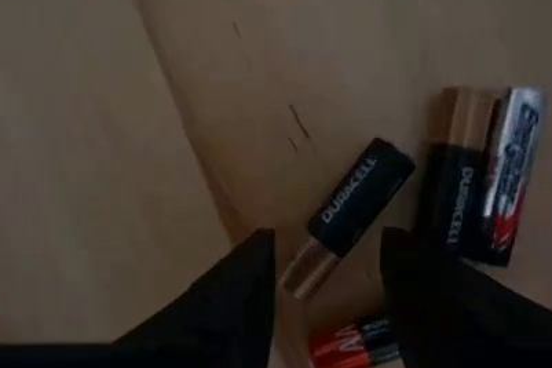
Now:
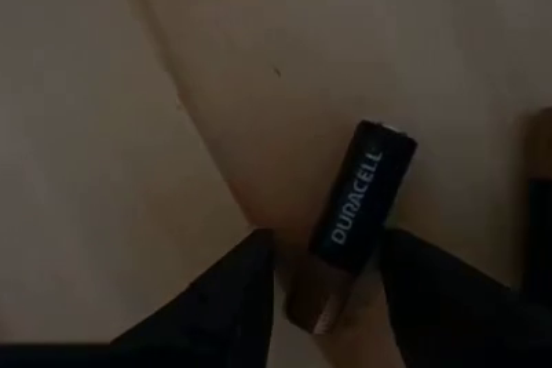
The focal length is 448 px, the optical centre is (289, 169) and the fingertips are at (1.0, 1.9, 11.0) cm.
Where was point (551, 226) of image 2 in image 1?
[441, 181]
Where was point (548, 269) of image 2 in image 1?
[434, 215]
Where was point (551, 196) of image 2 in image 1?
[444, 158]
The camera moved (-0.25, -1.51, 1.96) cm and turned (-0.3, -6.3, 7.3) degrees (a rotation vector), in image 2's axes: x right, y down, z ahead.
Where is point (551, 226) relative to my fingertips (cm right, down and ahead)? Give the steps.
Same point in image 1: (441, 181)
Lens distortion: small
Corrected for the turn = (441, 181) rotated by (0.3, 6.3, -7.3) degrees = (498, 156)
Shift in y = 156 - 226 = -70 px
Pixels from centre = 156 - 169 = -13 px
Depth = (focal length * move down - pixels from centre * move ahead) / shift = (448 * (-1.51) - (-13) * 1.96) / (-70) = (-676.48 - (-25.48)) / (-70) = -651 / (-70) = 9.3 cm
Right of the camera = (x - centre x) * depth / focal length = (551 - 289) * 9.3 / 448 = 5.4 cm
Down from the camera = (y - centre y) * depth / focal length = (226 - 169) * 9.3 / 448 = 1.2 cm
Offset = (right, down, depth) - fingertips = (5.4, 1.2, 9.3) - (1.0, 1.9, 11.0) = (4.4, -0.7, -1.7) cm
Between the fingers? maybe
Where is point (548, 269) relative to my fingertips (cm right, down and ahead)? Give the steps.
Same point in image 1: (434, 215)
Lens distortion: small
Corrected for the turn = (434, 215) rotated by (0.3, 6.3, -7.3) degrees = (495, 192)
Shift in y = 192 - 269 = -77 px
Pixels from centre = 192 - 169 = 23 px
Depth = (focal length * move down - pixels from centre * move ahead) / shift = (448 * (-1.51) - 23 * 1.96) / (-77) = (-676.48 - 45.08) / (-77) = -721.56 / (-77) = 9.4 cm
Right of the camera = (x - centre x) * depth / focal length = (548 - 289) * 9.4 / 448 = 5.4 cm
Down from the camera = (y - centre y) * depth / focal length = (269 - 169) * 9.4 / 448 = 2.1 cm
Offset = (right, down, depth) - fingertips = (5.4, 2.1, 9.4) - (1.0, 1.9, 11.0) = (4.4, 0.2, -1.6) cm
Between the fingers? maybe
